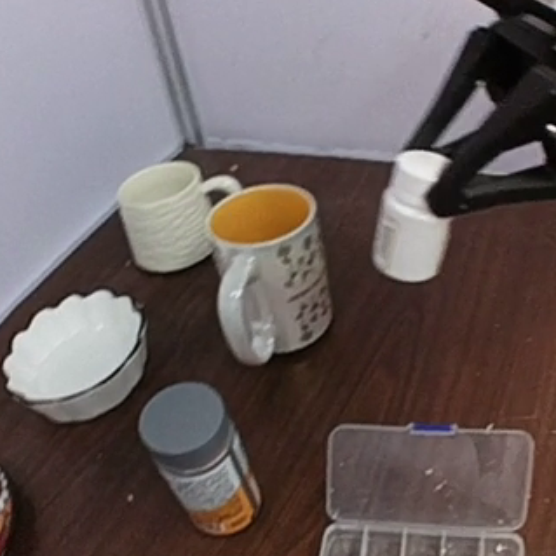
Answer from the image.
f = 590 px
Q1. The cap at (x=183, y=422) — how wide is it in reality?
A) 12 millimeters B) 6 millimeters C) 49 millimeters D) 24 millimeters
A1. C

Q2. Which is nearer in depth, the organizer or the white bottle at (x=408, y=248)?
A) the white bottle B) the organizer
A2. A

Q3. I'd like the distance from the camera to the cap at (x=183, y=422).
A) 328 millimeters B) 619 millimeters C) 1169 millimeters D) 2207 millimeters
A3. A

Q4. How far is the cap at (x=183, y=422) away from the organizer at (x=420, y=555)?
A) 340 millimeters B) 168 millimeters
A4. B

